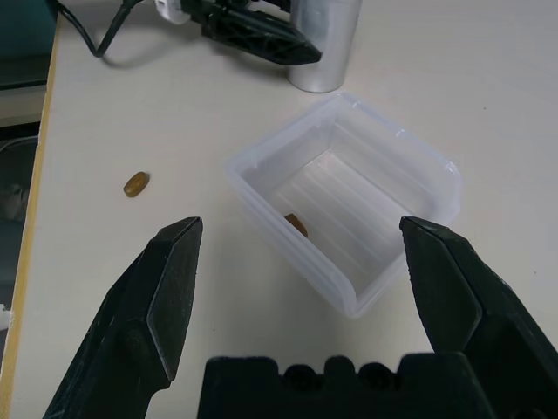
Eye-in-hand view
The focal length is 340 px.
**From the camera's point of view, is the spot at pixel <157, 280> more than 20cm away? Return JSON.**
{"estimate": false}

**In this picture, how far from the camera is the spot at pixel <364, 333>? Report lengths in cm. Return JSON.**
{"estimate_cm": 17.8}

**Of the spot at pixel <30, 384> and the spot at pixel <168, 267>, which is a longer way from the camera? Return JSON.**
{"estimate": "spot at pixel <30, 384>"}

